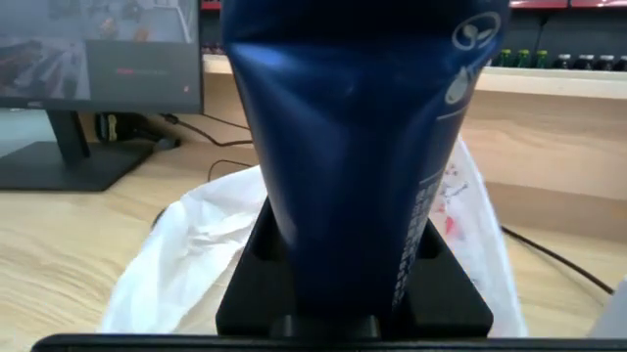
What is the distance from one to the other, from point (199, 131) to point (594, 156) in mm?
653

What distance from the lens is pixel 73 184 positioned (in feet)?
1.500

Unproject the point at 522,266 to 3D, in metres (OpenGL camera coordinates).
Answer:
(0.221, -0.096, -0.334)

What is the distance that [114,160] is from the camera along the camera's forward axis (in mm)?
526

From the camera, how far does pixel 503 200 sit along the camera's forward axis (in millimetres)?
467

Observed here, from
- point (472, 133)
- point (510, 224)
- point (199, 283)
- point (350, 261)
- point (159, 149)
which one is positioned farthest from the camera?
point (159, 149)

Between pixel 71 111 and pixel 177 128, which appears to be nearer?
pixel 71 111

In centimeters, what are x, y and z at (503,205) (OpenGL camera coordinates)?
(27.0, -4.3, -45.3)

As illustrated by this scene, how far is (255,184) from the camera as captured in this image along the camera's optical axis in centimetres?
33.6

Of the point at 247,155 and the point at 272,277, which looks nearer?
the point at 272,277

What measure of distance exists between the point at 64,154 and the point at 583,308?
2.344 feet

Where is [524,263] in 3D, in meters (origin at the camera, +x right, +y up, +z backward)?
(0.226, -0.094, -0.340)

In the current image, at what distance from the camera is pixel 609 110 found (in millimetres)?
434

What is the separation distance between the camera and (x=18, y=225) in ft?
1.240

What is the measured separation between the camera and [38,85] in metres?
0.463

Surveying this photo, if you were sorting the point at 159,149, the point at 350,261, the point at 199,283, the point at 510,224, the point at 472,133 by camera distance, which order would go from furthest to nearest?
the point at 159,149 → the point at 472,133 → the point at 510,224 → the point at 199,283 → the point at 350,261

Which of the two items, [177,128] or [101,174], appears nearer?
[101,174]

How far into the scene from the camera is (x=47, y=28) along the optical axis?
17.42 inches

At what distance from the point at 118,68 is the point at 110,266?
0.295 meters

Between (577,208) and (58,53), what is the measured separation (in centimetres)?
76.9

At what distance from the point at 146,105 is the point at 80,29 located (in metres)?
0.131

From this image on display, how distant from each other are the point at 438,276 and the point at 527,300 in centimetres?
28.6

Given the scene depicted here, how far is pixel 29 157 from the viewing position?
53.8 centimetres
